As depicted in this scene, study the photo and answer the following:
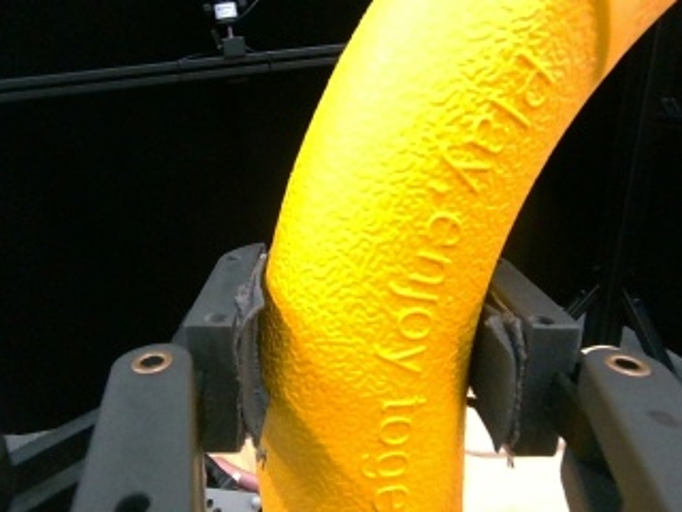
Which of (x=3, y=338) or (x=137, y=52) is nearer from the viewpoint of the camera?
(x=137, y=52)

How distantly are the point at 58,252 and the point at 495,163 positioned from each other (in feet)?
3.881

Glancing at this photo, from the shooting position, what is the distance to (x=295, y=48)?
39.35 inches

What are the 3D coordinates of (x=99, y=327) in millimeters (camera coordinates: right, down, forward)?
(-611, 180, 1140)

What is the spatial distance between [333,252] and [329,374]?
0.069 ft

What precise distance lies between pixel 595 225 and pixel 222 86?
112.0 cm

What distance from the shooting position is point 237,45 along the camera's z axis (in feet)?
3.039

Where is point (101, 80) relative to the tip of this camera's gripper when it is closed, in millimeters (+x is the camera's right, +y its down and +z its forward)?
(-478, -354, 777)

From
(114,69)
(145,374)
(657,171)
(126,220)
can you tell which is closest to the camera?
(145,374)

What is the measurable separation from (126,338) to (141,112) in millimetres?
571

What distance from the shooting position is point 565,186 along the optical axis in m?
1.333

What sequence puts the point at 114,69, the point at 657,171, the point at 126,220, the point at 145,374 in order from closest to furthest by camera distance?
1. the point at 145,374
2. the point at 114,69
3. the point at 126,220
4. the point at 657,171

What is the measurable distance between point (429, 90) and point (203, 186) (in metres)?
1.056

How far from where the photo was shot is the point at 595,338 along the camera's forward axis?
138.7 cm

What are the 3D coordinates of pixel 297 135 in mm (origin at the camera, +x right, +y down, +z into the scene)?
(-102, -280, 1073)

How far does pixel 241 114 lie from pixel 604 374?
1.039m

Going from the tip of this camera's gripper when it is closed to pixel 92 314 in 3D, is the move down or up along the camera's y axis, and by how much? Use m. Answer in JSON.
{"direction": "down", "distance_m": 0.139}

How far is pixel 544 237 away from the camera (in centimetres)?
139.1

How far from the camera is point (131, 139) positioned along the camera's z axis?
978mm

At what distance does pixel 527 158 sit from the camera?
0.076 m

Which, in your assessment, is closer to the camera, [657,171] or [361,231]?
[361,231]

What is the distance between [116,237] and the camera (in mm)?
1061

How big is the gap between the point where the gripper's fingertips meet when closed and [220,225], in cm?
104.2

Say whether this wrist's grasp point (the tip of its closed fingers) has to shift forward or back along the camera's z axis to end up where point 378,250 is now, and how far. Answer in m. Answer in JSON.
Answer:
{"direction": "back", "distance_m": 0.038}

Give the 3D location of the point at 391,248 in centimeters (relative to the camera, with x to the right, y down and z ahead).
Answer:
(0.8, -0.1, 7.4)

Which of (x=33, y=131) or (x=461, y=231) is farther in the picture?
(x=33, y=131)

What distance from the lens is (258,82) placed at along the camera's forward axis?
998mm
